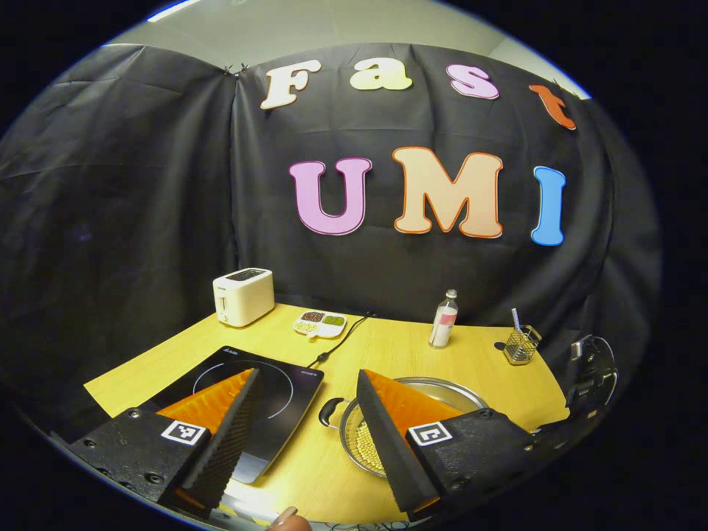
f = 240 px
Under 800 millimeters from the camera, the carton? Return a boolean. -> This photo doesn't show any carton.
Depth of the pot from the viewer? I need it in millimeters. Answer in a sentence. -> I'd estimate 346 millimeters.
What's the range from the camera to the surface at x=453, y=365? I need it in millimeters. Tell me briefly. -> Around 533 millimeters.
